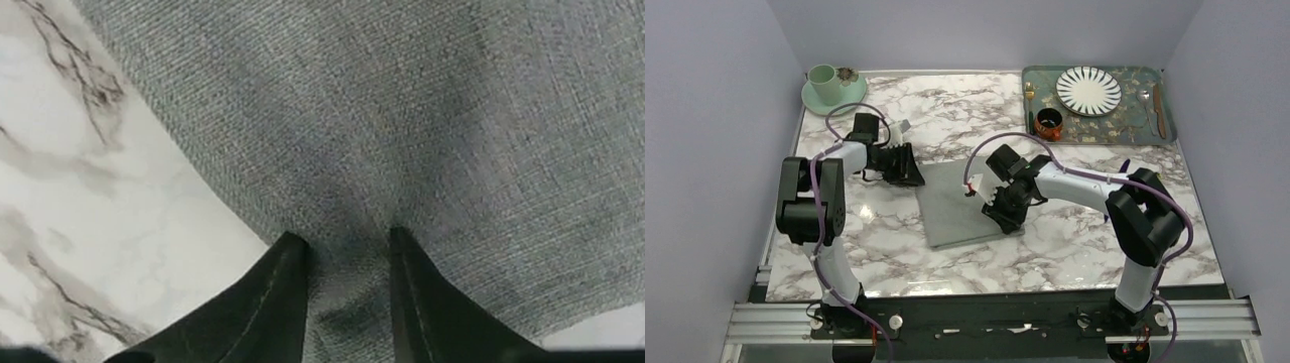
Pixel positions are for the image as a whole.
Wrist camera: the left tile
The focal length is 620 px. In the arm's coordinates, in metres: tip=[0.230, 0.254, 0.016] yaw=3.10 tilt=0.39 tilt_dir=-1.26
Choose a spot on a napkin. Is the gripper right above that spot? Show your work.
Napkin: pixel (495, 17)
Where the gripper would land: (349, 244)
Gap right in the image ≈ 0.030 m
Gap up in the image ≈ 0.056 m
Image right, in the arm's axes = (cos(yaw), sin(yaw)) = (cos(3.10), sin(3.10)) = (-0.999, 0.042)
Image up, in the arm's axes = (-sin(yaw), cos(yaw)) = (-0.042, -0.999)
Move = gap right × image right + gap up × image up = 0.030 × (-0.999, 0.042) + 0.056 × (-0.042, -0.999) = (-0.032, -0.055) m
New position = tip + move = (0.230, 0.254) + (-0.032, -0.055) = (0.198, 0.199) m
Length of the move = √((-0.032)² + (-0.055)²) = 0.064 m
Lined up (within 0.02 m)? 0.064 ≥ 0.02, so no
